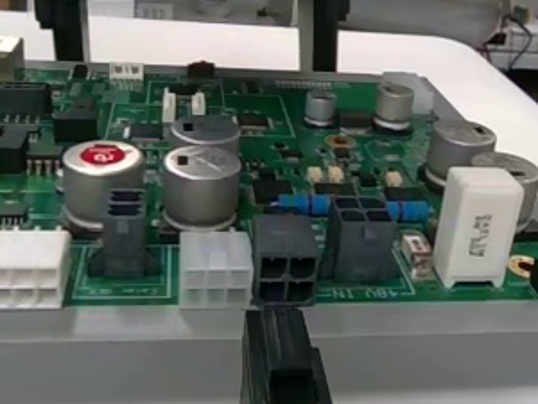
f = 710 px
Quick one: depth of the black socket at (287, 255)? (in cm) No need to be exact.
approximately 13 centimetres
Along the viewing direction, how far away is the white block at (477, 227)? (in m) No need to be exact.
approximately 0.14 metres
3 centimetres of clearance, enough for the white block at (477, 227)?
yes
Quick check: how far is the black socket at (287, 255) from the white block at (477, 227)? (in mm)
approximately 40 millimetres
